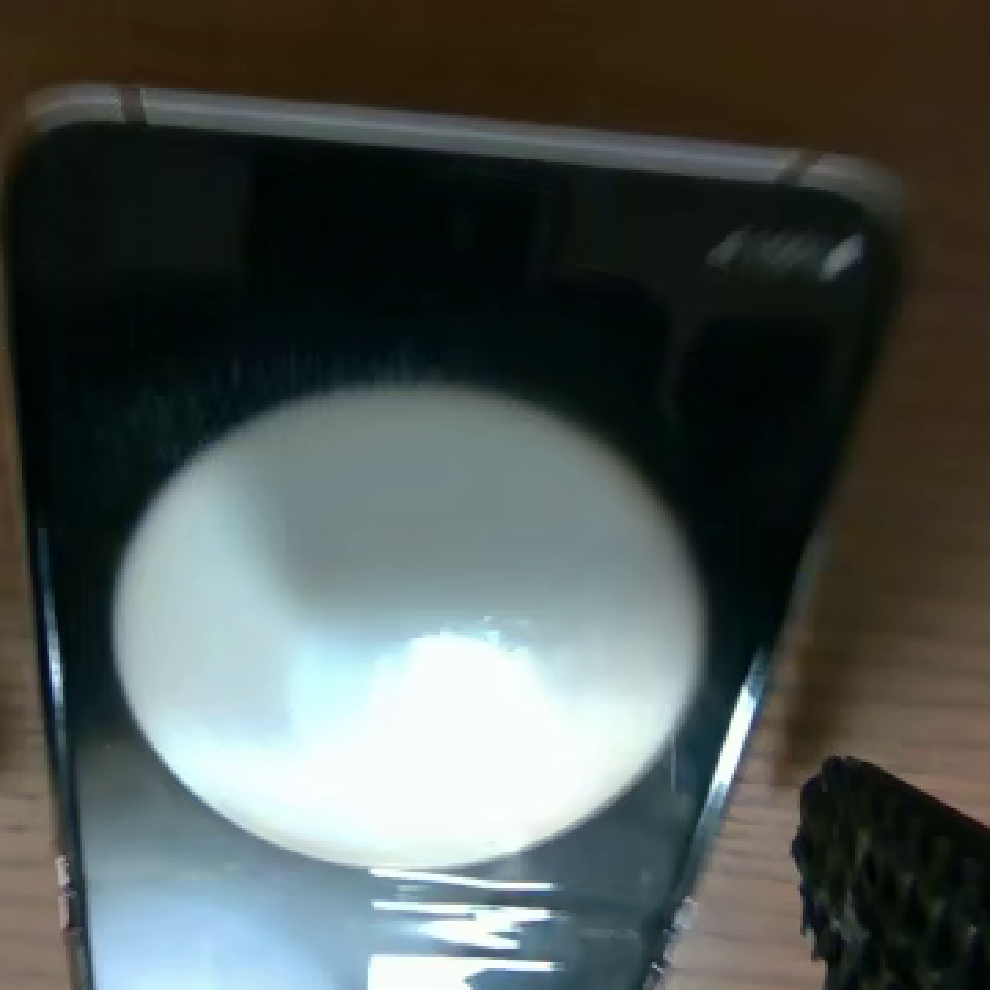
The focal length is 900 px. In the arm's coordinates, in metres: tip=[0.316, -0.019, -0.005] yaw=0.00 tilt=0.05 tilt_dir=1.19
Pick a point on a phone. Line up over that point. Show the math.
Phone: at (273, 257)
Spot straight below the gripper: (372, 812)
Error right in the picture ≈ -0.009 m
Error up in the picture ≈ 0.058 m
Picture right, in the arm's axes = (cos(yaw), sin(yaw)) = (cos(0.00), sin(0.00)) = (1.000, 0.000)
Picture up, in the arm's axes = (-sin(yaw), cos(yaw)) = (0.000, 1.000)
Move = error right × picture right + error up × picture up = -0.009 × (1.000, 0.000) + 0.058 × (0.000, 1.000) = (-0.009, 0.058) m
New position = tip + move = (0.316, -0.019) + (-0.009, 0.058) = (0.307, 0.039) m
Length of the move = √((-0.009)² + 0.058²) = 0.059 m
Lined up already (within 0.02 m)? 0.059 ≥ 0.02, so no
